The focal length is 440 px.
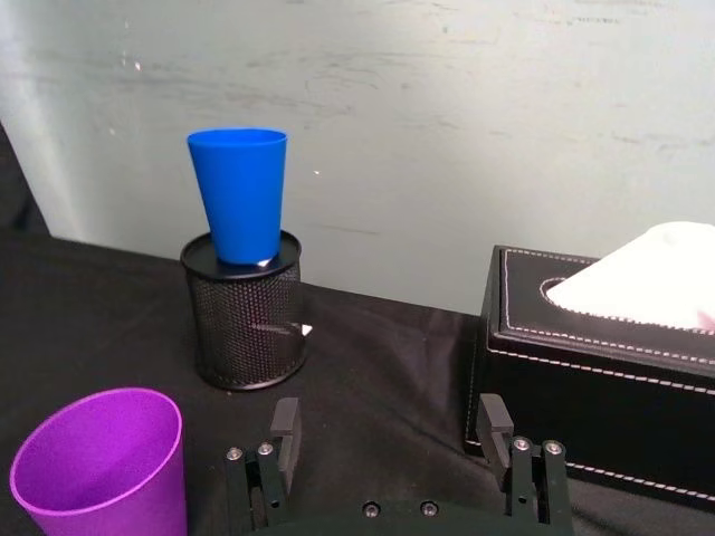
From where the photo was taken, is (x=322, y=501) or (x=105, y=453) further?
(x=322, y=501)

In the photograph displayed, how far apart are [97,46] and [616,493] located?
907 mm

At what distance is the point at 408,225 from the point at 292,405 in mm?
557

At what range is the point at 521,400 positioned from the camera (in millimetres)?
248

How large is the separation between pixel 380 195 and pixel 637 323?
471 millimetres

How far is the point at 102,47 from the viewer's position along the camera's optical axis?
0.729 meters

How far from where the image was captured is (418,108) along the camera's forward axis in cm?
60.8

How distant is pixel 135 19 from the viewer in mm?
687

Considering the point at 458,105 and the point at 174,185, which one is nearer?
the point at 458,105

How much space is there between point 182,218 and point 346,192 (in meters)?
0.343

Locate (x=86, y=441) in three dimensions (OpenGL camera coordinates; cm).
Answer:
(-12.7, -8.2, -20.6)

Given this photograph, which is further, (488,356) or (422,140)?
(422,140)

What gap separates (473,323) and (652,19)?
0.401m

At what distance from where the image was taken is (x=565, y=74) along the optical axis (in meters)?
0.533

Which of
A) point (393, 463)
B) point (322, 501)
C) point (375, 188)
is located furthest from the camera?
point (375, 188)

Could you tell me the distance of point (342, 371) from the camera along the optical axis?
34.5 centimetres

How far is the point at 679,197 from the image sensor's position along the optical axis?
1.808 ft

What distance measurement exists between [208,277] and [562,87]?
49.2 centimetres

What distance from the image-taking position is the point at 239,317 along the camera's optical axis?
0.965 feet

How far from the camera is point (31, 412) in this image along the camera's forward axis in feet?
0.979

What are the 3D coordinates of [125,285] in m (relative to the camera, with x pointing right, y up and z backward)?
(-0.240, -0.017, -0.455)

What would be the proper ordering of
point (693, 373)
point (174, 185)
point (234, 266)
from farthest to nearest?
point (174, 185), point (234, 266), point (693, 373)

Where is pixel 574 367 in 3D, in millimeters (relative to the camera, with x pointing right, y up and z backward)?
(114, -52, -229)
